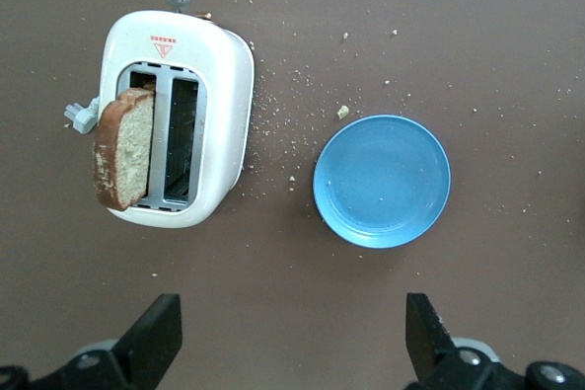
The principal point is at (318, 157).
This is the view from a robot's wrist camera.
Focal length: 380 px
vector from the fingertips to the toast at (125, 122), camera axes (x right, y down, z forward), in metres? (-0.155, -0.092, 0.160)
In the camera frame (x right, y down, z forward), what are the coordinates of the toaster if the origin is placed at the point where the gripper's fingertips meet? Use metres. (-0.106, -0.153, 0.205)
